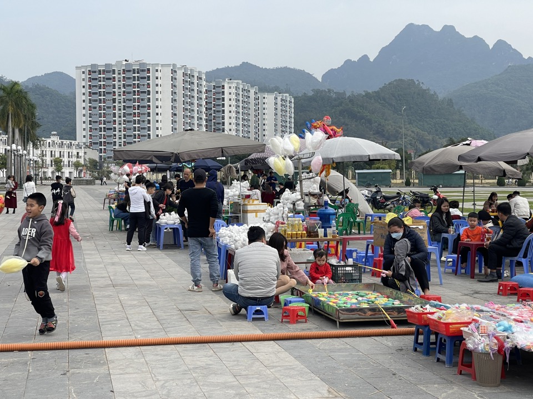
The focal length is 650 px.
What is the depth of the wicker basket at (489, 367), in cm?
503.5
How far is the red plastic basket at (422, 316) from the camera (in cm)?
596.9
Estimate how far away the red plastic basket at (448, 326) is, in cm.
548.8
